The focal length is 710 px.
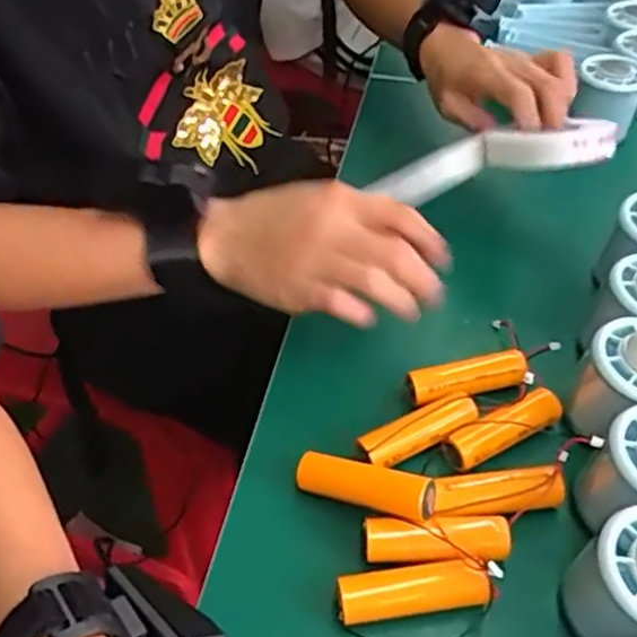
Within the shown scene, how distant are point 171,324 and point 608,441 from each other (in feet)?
1.232

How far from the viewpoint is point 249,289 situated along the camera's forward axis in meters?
0.434

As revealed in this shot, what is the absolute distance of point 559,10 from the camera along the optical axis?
711 mm

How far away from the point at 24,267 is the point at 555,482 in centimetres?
34.6

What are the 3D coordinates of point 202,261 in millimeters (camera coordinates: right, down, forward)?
(-72, -35, 444)

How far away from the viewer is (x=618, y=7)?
0.681 m

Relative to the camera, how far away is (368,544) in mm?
352

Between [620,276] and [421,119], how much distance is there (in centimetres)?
29.4

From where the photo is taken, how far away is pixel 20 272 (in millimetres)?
461

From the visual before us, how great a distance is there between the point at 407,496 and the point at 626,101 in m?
0.412

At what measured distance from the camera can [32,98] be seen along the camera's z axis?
0.472 metres

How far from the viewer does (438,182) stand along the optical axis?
47.7cm

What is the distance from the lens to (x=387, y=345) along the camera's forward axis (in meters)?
0.457

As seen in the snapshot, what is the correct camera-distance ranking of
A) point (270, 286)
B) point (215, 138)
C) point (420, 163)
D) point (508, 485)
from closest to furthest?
point (508, 485), point (270, 286), point (420, 163), point (215, 138)

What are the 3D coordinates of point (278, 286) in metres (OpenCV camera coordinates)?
(-0.024, -0.019, 0.421)

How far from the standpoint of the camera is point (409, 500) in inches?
14.11

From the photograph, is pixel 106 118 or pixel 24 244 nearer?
pixel 24 244

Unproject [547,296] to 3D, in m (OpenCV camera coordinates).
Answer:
(0.159, -0.015, 0.500)

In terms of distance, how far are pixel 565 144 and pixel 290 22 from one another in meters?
0.983

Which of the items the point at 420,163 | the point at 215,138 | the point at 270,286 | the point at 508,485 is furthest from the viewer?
the point at 215,138

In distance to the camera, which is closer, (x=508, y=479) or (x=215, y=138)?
(x=508, y=479)

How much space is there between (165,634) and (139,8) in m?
0.410

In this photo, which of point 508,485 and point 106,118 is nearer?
point 508,485
